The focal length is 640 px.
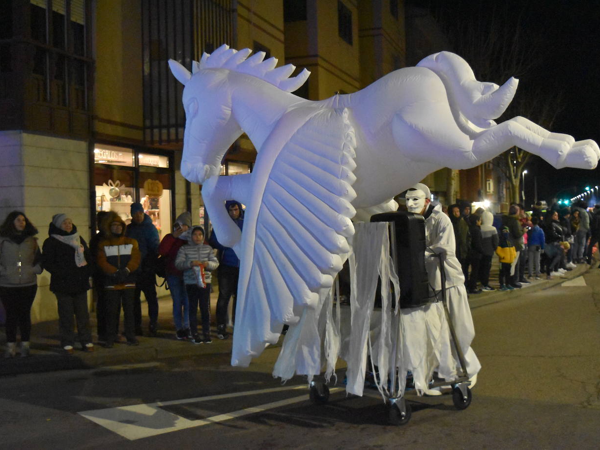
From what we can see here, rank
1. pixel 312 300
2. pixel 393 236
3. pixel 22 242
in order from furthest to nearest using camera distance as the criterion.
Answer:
pixel 22 242 → pixel 393 236 → pixel 312 300

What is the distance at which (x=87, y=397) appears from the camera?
6.07 metres

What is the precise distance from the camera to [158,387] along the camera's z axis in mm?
6350

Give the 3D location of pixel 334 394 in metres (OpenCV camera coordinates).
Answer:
(0.32, 1.55, 5.81)

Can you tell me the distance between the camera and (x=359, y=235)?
4.95 metres

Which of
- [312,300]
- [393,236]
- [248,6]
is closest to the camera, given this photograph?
[312,300]

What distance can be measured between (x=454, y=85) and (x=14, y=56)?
778 centimetres

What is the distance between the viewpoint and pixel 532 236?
14270 millimetres

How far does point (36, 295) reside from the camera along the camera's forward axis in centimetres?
983

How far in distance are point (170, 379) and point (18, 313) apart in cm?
222

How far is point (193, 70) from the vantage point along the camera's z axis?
5304 mm

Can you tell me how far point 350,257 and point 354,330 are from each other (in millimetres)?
564

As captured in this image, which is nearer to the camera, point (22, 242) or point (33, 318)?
point (22, 242)

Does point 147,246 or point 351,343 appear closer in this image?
point 351,343

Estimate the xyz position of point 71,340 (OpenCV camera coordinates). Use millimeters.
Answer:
(-2790, 1405, 7825)

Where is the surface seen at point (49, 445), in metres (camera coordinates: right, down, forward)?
(-1.82, 1.60, 4.68)

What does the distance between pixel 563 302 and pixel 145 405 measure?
8038 mm

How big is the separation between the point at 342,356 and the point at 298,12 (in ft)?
49.3

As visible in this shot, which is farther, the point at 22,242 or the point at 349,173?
the point at 22,242

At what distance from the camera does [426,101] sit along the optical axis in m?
4.17

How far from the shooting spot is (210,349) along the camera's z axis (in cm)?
816

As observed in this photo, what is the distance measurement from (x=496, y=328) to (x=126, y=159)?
23.9 ft

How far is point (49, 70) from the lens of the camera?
10.1 metres
